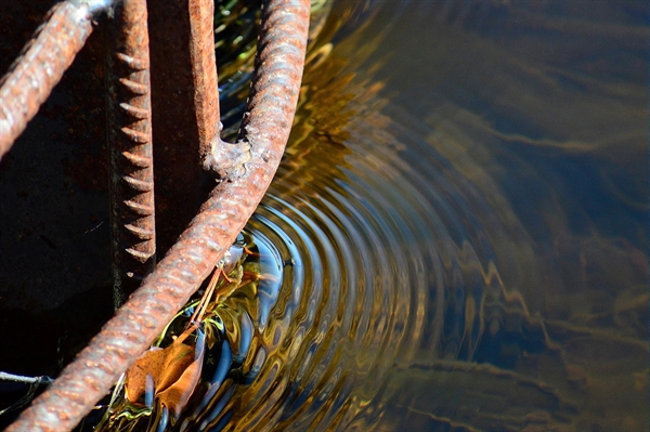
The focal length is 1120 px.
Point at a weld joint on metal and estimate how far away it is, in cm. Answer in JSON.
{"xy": [226, 157], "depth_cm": 42.4}
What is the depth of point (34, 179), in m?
0.45
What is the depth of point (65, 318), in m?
0.49
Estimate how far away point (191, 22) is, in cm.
40.0
